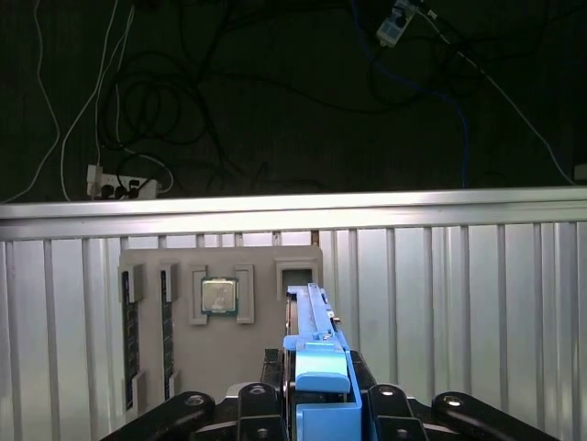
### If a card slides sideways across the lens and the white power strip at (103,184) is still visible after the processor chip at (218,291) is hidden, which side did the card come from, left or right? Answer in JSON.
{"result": "right"}

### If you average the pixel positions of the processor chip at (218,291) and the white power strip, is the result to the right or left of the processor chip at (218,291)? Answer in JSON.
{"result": "left"}

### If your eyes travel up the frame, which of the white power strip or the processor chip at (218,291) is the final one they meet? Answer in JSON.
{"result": "the white power strip"}

